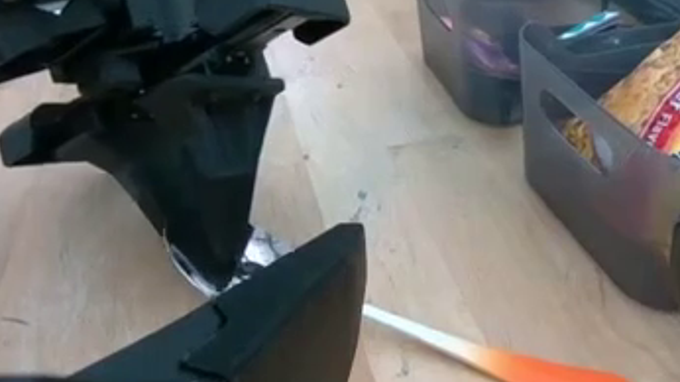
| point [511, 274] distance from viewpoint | 0.282 meters. |
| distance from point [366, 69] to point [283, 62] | 0.062 meters. |
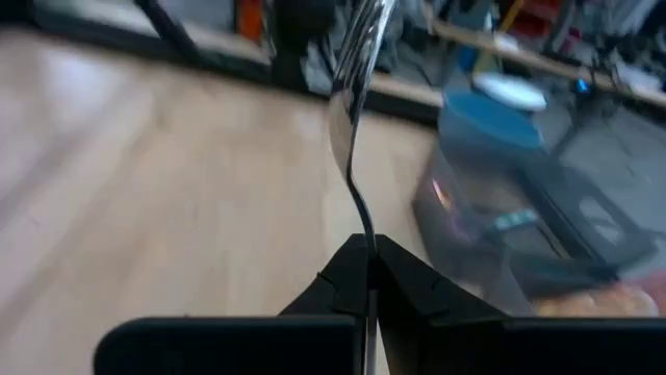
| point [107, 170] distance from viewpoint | 0.305 meters. |
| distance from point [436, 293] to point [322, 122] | 0.437 meters. |
